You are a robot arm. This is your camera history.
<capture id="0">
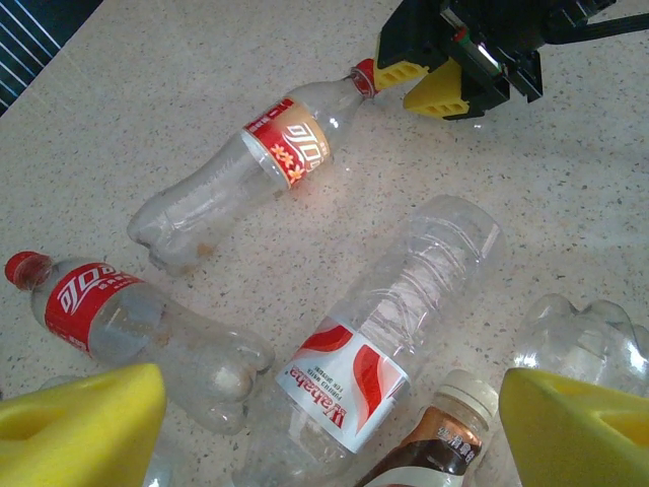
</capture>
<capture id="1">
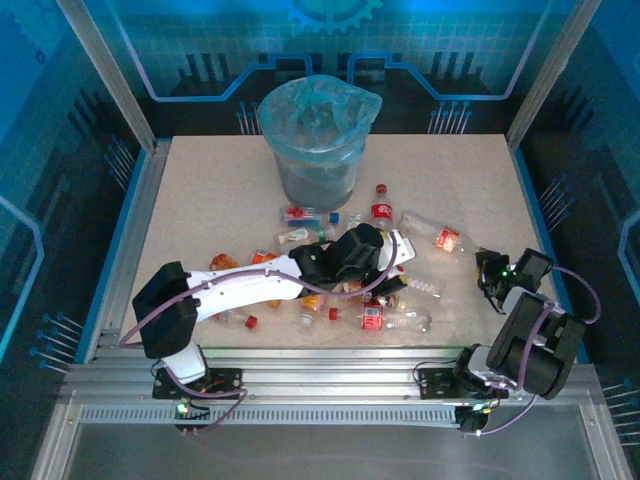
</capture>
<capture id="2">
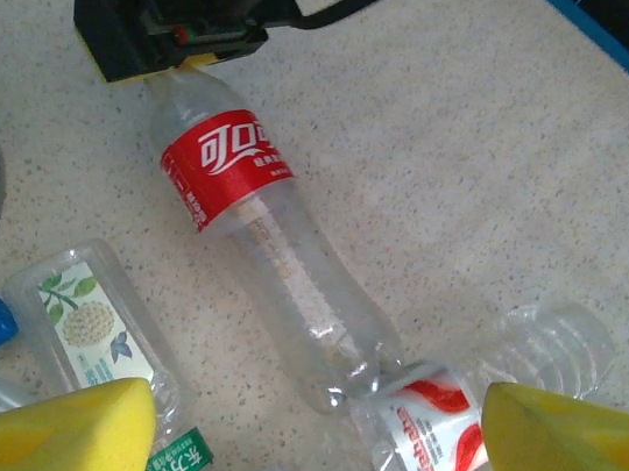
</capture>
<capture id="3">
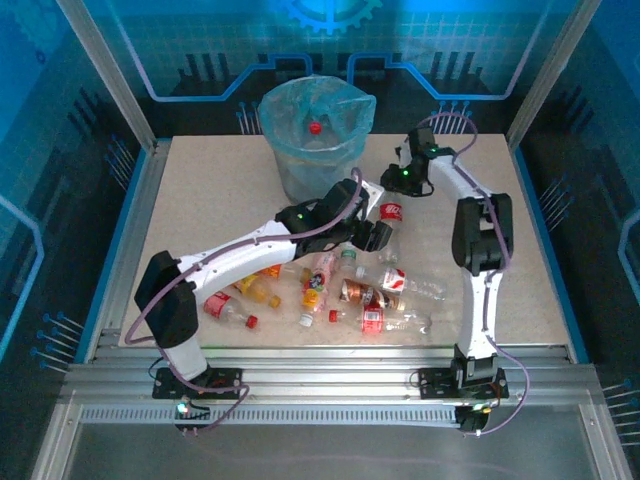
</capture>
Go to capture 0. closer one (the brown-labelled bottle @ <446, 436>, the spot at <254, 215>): The brown-labelled bottle @ <446, 436>
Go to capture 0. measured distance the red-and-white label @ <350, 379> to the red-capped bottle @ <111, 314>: 163 millimetres
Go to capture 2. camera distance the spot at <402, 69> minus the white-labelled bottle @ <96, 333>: 182 millimetres
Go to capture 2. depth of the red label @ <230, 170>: 232 millimetres
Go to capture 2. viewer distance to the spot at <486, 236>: 353 millimetres
